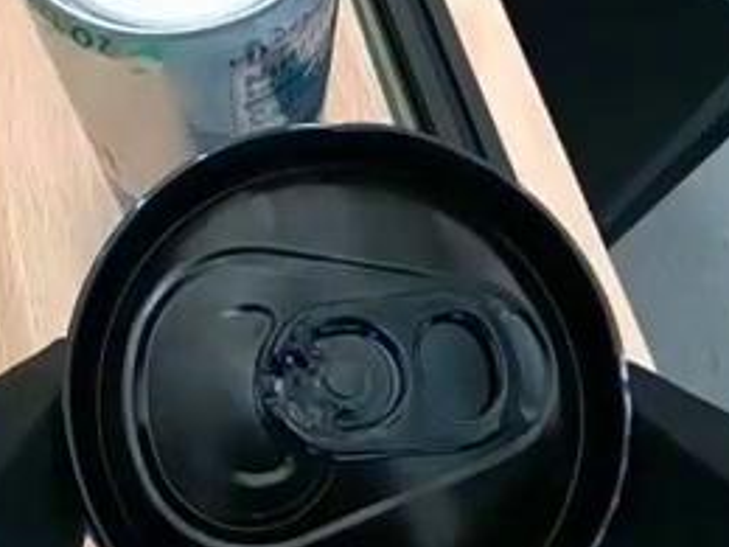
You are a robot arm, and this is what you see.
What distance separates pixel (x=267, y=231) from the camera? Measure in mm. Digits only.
94
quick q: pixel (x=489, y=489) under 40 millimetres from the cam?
no
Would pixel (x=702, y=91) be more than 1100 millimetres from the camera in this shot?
no
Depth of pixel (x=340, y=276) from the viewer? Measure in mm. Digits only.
94
